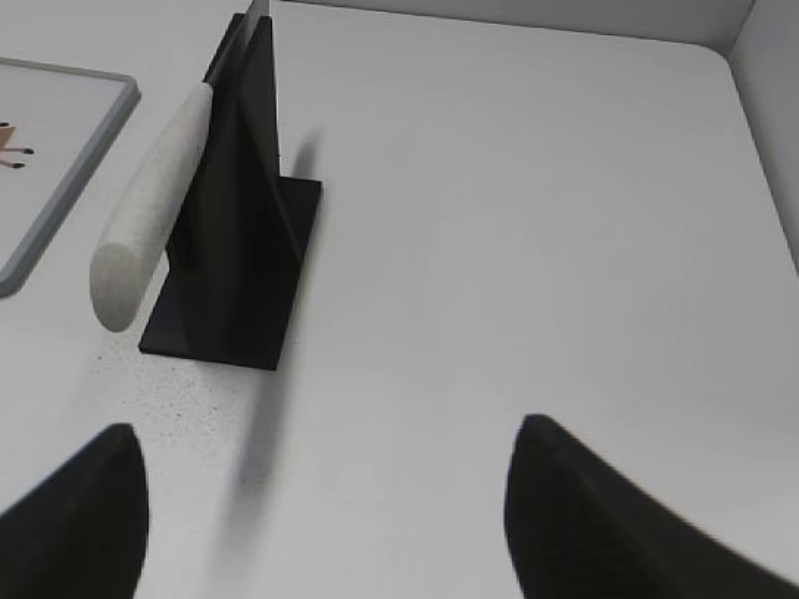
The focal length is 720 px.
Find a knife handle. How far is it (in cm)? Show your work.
Pixel: (125, 258)
Edge pixels: (124, 191), (176, 214)
Span in pixels = sqrt((176 - 124)^2 + (214 - 191)^2) = 57 px
Actual span: about 2.1 cm
Depth = focal length * actual span / span in pixels = 720 * 2.1 / 57 = 26.5 cm
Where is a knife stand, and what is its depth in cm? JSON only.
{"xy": [237, 246], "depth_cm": 38.7}
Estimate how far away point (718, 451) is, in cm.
37.5
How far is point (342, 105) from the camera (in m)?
0.551
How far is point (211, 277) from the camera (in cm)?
35.2
